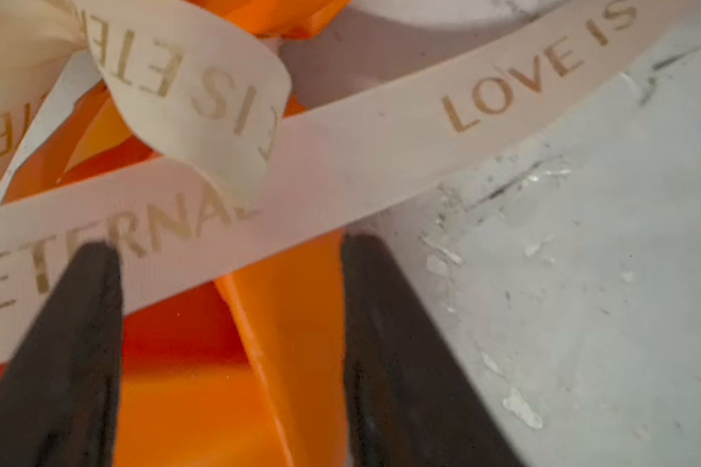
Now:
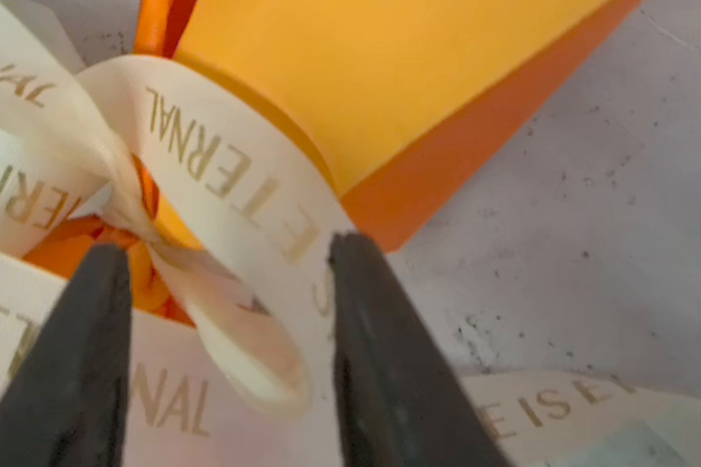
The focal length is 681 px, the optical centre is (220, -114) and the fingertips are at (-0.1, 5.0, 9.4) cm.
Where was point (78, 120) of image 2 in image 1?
[26, 22]
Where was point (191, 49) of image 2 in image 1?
out of view
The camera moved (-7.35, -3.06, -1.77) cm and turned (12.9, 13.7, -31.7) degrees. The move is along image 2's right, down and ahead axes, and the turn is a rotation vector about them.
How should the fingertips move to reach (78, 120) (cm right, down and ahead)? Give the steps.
In image 1: (26, 22)
Lens distortion: small
With the camera's turn undone = (26, 22) rotated by (-12.9, -13.7, 31.7) degrees = (-275, 12)
Parallax in x = -275 - 78 = -353 px
Pixels from centre = -275 - 220 = -495 px
Depth = (focal length * move right - pixels from centre * move ahead) / parallax = (681 * (-7.35) - (-495) * (-1.77)) / (-353) = (-5005.35 - 876.15) / (-353) = -5881.5 / (-353) = 16.7 cm
Right of the camera ≈ -3.5 cm
Down from the camera ≈ 5.4 cm
Offset = (right, down, depth) - fingertips = (-3.5, 5.4, 16.7) - (-0.1, 5.0, 9.4) = (-3.4, 0.4, 7.3) cm
Between the fingers? no
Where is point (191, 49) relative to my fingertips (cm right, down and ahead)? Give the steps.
In image 1: out of view, so can't triangulate
Depth ≈ 16.7 cm
Right of the camera ≈ -0.7 cm
Down from the camera ≈ 3.8 cm
Offset = (right, down, depth) - fingertips = (-0.7, 3.8, 16.7) - (-0.1, 5.0, 9.4) = (-0.6, -1.2, 7.3) cm
Between the fingers? no
